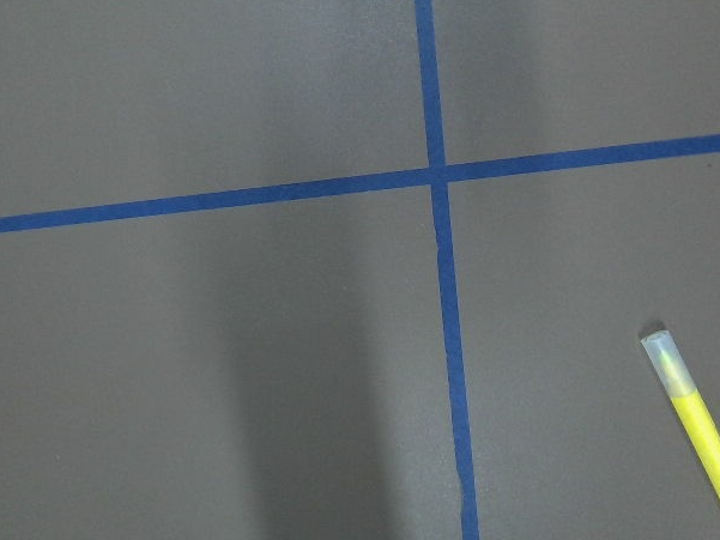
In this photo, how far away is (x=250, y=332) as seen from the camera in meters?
0.349

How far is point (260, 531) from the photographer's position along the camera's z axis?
0.354 metres

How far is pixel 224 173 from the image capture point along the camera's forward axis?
0.346 meters

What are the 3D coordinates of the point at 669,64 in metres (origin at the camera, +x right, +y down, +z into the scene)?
(0.176, -0.117, 0.313)

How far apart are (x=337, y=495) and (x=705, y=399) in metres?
0.226

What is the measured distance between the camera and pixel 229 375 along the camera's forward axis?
1.153 feet

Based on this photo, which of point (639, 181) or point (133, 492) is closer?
point (639, 181)

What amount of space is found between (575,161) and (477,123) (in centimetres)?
6.1

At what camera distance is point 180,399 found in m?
0.356

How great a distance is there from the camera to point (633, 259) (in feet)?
1.052

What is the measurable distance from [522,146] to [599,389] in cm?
15.0

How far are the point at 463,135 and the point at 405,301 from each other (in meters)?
0.105

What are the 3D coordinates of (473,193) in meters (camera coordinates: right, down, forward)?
(0.068, -0.046, 0.329)

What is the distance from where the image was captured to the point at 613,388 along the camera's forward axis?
1.068 feet

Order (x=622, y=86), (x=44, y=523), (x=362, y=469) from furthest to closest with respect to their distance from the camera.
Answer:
(x=44, y=523), (x=362, y=469), (x=622, y=86)

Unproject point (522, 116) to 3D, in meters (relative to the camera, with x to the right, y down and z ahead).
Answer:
(0.095, -0.090, 0.324)

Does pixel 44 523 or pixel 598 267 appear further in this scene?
pixel 44 523

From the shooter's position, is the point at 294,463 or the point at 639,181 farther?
the point at 294,463

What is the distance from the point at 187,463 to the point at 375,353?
5.64 inches

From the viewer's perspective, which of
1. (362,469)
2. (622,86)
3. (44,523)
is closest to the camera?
(622,86)

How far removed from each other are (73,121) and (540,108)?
0.292 metres

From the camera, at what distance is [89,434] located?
0.364 m

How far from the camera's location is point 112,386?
1.184 ft
